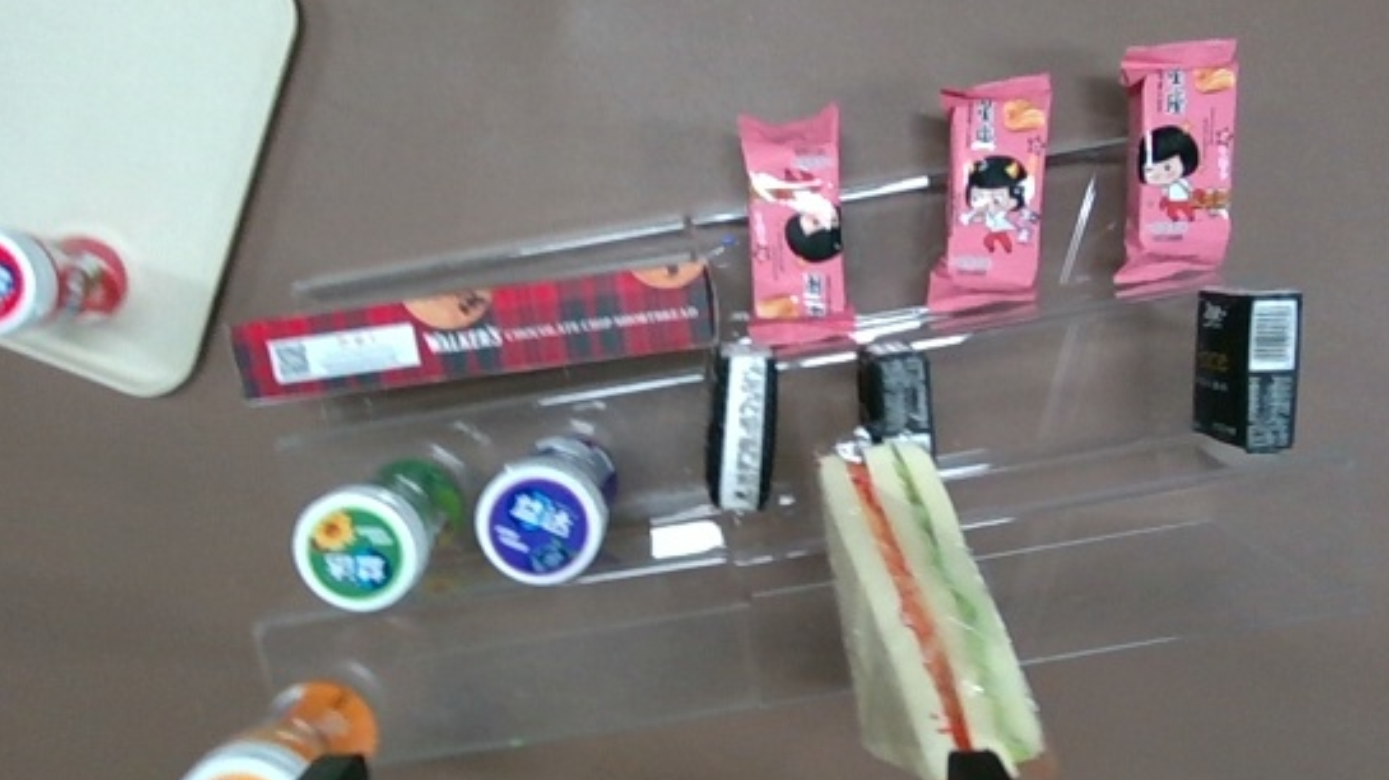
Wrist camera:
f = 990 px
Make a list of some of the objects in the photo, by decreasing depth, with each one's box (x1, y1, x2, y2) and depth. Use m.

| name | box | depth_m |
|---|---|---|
| clear plastic stepped rack | [255, 140, 1361, 762] | 0.603 |
| pink snack packet | [737, 105, 854, 342] | 0.516 |
| pink snack packet | [928, 74, 1050, 311] | 0.503 |
| pink snack packet | [1114, 41, 1239, 288] | 0.498 |
| red plaid cookie box | [229, 263, 716, 403] | 0.475 |
| small black box | [856, 342, 935, 454] | 0.446 |
| small black box | [1193, 291, 1302, 454] | 0.443 |

